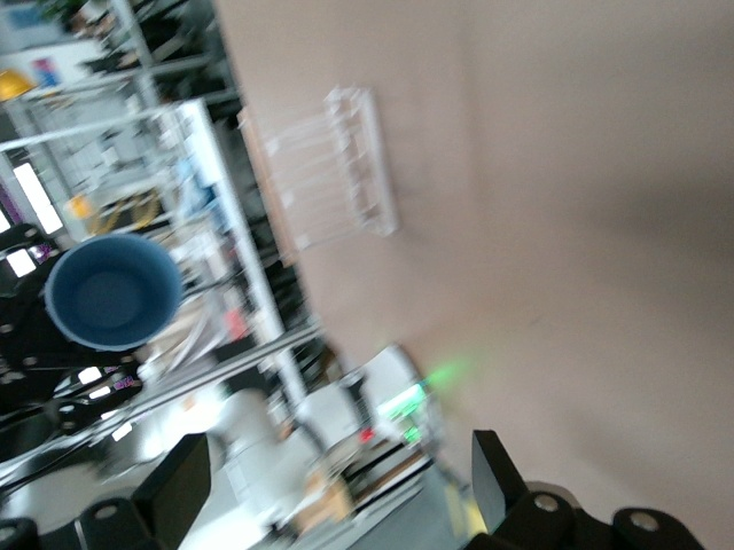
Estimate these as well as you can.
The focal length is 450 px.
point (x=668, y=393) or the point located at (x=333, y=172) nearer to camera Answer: point (x=668, y=393)
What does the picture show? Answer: A tilted, blurry view of a cluttered workspace with a white robot arm, a blue cup, a white wire rack on a plain beige surface, and black gripper parts at the edges.
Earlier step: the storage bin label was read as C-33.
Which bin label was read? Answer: C-33
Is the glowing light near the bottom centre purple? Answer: No, the glowing light near the bottom centre is green.
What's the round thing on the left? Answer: It's a blue cup, seen from above its open rim.
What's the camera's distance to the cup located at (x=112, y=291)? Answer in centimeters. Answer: 30.5
